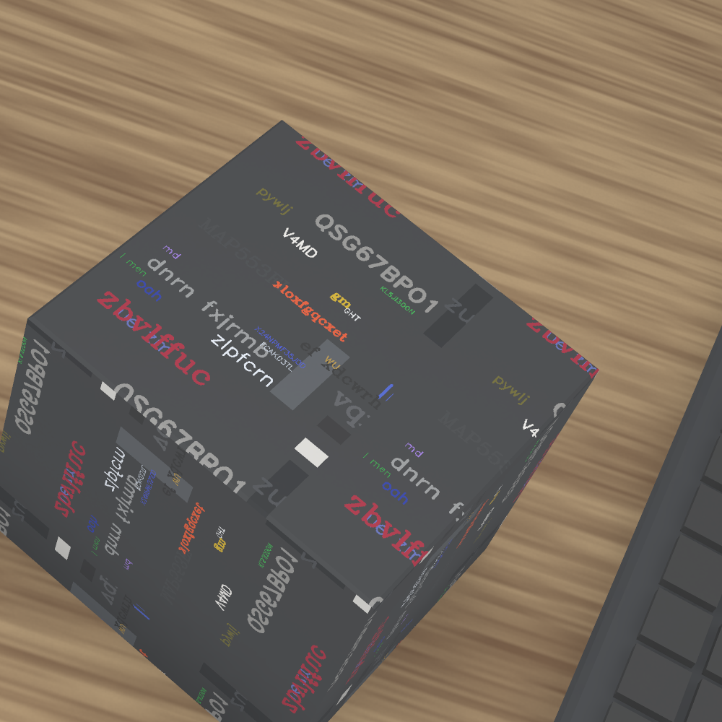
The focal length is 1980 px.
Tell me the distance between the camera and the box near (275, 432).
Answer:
0.430 m, roughly.
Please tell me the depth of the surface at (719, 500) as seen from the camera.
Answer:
Roughly 0.542 m.
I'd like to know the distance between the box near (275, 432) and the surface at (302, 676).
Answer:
My estimate is 0.058 m.
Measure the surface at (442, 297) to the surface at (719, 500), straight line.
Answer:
It comes to 0.123 m.
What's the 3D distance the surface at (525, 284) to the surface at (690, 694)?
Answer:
It's about 0.141 m.
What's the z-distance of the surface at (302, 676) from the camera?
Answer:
It's about 0.446 m away.
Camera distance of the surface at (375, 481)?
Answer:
Estimated at 0.429 m.
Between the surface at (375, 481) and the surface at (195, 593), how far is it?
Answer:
That's roughly 0.055 m.
